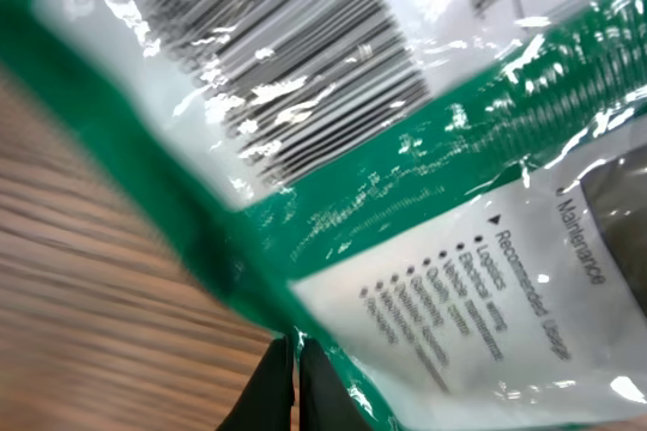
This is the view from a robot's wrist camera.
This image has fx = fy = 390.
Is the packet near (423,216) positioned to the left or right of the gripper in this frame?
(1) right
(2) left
(1)
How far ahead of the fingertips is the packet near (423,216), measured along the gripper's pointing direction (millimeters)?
21 mm
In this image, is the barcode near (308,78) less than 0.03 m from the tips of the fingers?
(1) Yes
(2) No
(2)
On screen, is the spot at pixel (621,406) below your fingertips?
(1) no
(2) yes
(2)
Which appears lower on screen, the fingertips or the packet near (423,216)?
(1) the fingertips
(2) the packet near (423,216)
(1)
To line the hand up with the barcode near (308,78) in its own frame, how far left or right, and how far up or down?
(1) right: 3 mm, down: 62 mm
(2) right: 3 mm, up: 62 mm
(2)
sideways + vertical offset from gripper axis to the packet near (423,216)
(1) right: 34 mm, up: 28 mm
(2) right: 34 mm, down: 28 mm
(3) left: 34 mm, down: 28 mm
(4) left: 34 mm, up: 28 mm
(1)
